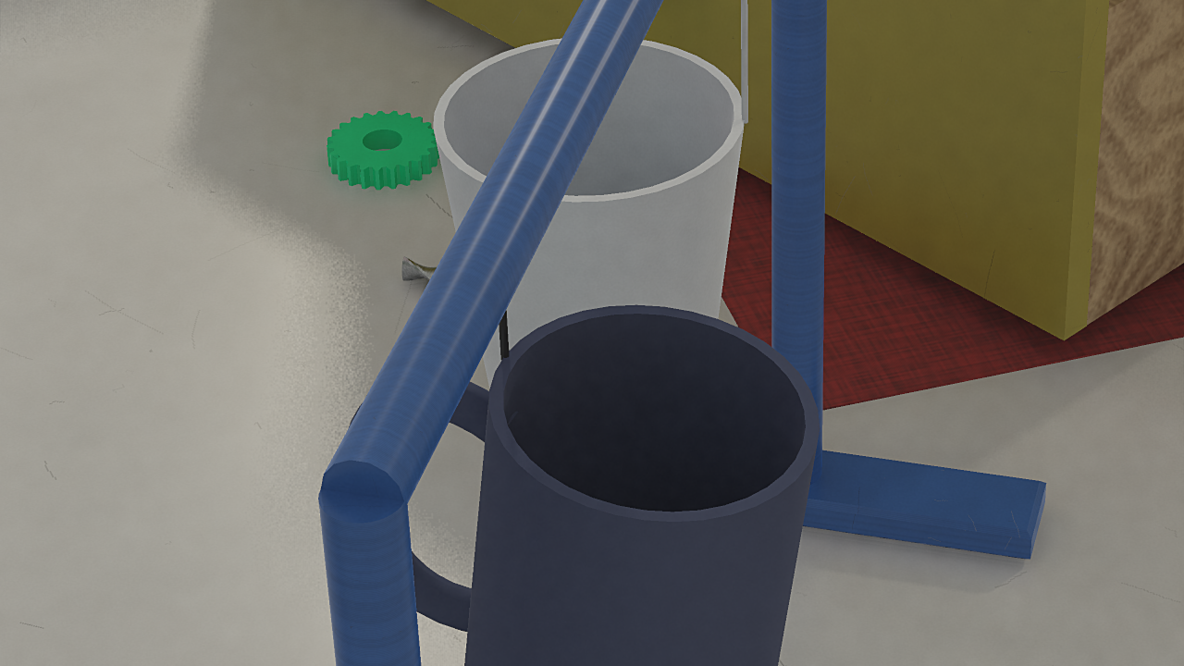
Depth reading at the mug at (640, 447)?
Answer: 726 mm
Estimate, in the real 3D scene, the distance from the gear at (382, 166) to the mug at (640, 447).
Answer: 515 mm
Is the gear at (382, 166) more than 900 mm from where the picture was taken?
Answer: yep
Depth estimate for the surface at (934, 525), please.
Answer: 1039 mm
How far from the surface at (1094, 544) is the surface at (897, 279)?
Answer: 160 mm
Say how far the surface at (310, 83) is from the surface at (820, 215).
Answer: 355 mm
